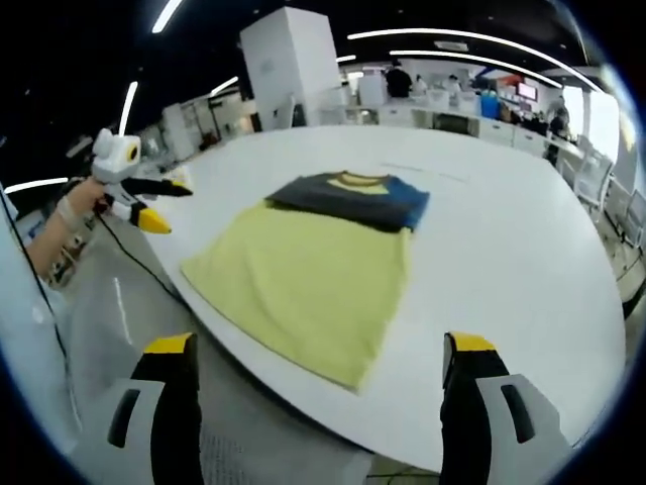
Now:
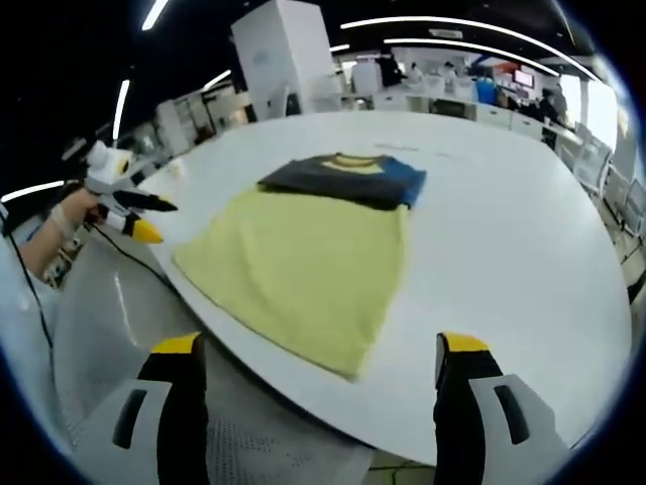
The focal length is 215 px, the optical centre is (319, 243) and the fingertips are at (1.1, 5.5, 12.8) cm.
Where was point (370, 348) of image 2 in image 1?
[373, 364]
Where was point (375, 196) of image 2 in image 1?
[380, 219]
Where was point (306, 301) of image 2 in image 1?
[312, 318]
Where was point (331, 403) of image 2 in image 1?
[336, 413]
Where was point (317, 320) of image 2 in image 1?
[323, 337]
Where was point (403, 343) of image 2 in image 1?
[403, 359]
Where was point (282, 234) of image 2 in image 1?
[289, 253]
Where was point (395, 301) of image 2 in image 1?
[395, 319]
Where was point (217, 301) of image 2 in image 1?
[226, 315]
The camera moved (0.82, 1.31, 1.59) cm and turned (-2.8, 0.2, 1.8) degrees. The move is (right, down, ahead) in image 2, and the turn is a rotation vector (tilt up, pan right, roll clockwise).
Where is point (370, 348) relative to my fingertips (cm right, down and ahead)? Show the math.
Match in image 1: (373, 364)
Lens distortion: too large to triangulate
Depth by eye ≈ 17.3 cm
Right of the camera ≈ 4.7 cm
Down from the camera ≈ 9.5 cm
From the fingertips = (right, down, depth) - fingertips = (4.7, 9.5, 17.3) - (1.1, 5.5, 12.8) = (3.6, 4.0, 4.5) cm
Would the fingertips close on that exact spot? no
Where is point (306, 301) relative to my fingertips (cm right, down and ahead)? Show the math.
Match in image 1: (312, 318)
Lens distortion: small
Without the rotation = (312, 318) rotated by (2.8, -0.2, -1.8) degrees = (314, 307)
Shift in x = 314 - 306 = 8 px, too small to triangulate
Depth by eye ≈ 22.6 cm
Right of the camera ≈ -1.4 cm
Down from the camera ≈ 6.3 cm
From the fingertips = (right, down, depth) - fingertips = (-1.4, 6.3, 22.6) - (1.1, 5.5, 12.8) = (-2.5, 0.8, 9.8) cm
Would the fingertips close on that exact spot? no
